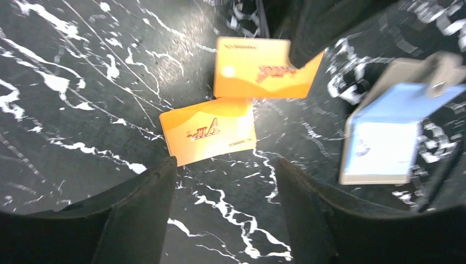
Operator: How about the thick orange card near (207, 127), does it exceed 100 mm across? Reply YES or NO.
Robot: NO
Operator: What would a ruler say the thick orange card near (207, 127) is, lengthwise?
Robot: At its longest, the thick orange card near (207, 127) measures roughly 89 mm.
